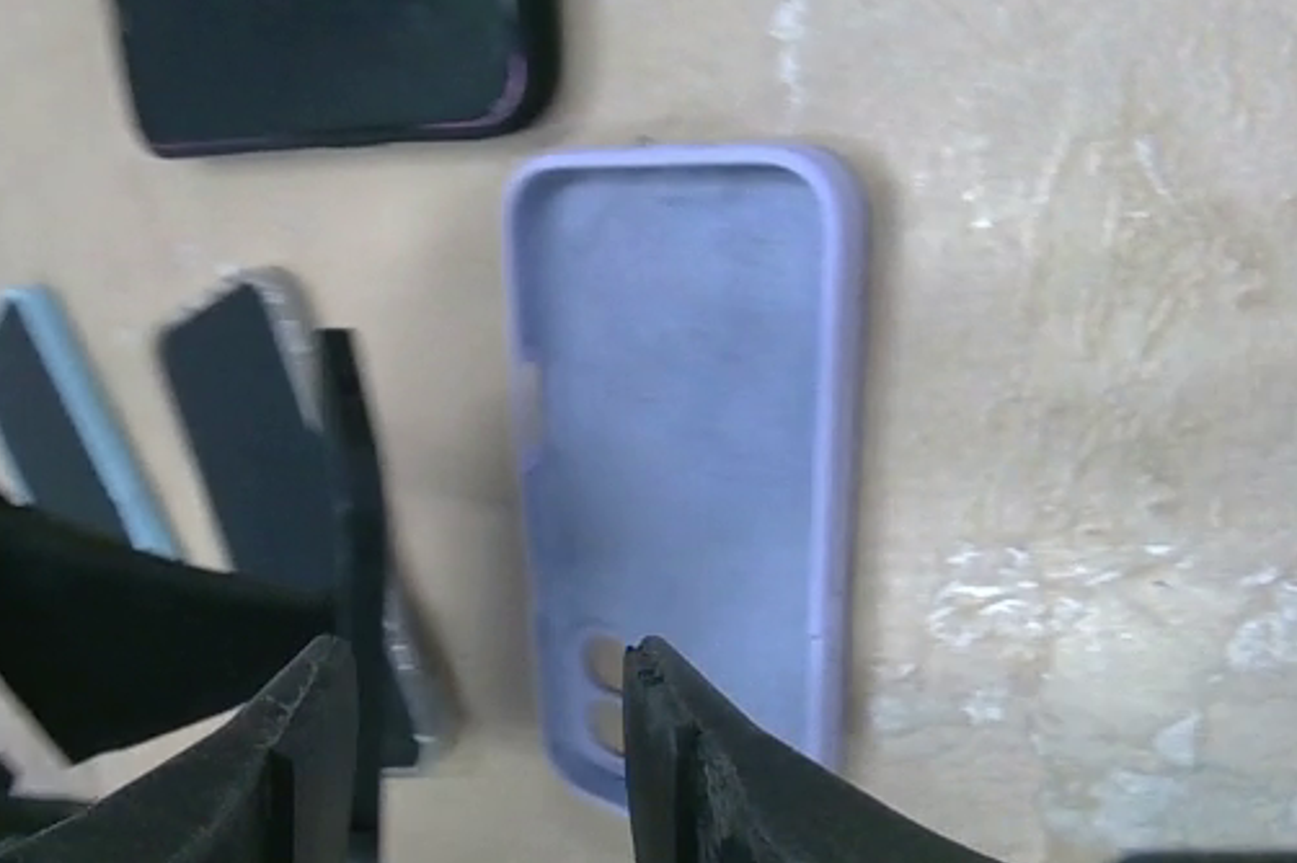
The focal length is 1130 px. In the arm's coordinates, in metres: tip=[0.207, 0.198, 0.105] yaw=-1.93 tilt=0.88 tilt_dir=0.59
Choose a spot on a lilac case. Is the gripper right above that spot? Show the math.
Lilac case: pixel (683, 249)
Spot straight below the gripper: (834, 480)
Gap right in the image ≈ -0.039 m
Gap up in the image ≈ 0.038 m
Image right, in the arm's axes = (cos(yaw), sin(yaw)) = (cos(-1.93), sin(-1.93)) = (-0.352, -0.936)
Image up, in the arm's axes = (-sin(yaw), cos(yaw)) = (0.936, -0.352)
Move = gap right × image right + gap up × image up = -0.039 × (-0.352, -0.936) + 0.038 × (0.936, -0.352) = (0.049, 0.023) m
Target = tip + move = (0.207, 0.198) + (0.049, 0.023) = (0.256, 0.221) m
Length of the move = √(0.049² + 0.023²) = 0.054 m
Lined up (within 0.02 m)? 0.054 ≥ 0.02, so no
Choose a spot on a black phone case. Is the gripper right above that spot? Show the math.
Black phone case: pixel (332, 24)
Spot straight below the gripper: (834, 480)
Gap right in the image ≈ -0.129 m
Gap up in the image ≈ 0.078 m
Image right, in the arm's axes = (cos(yaw), sin(yaw)) = (cos(-1.93), sin(-1.93)) = (-0.352, -0.936)
Image up, in the arm's axes = (-sin(yaw), cos(yaw)) = (0.936, -0.352)
Move = gap right × image right + gap up × image up = -0.129 × (-0.352, -0.936) + 0.078 × (0.936, -0.352) = (0.118, 0.093) m
Target = tip + move = (0.207, 0.198) + (0.118, 0.093) = (0.325, 0.291) m
Length of the move = √(0.118² + 0.093²) = 0.150 m
Lined up (within 0.02 m)? 0.150 ≥ 0.02, so no
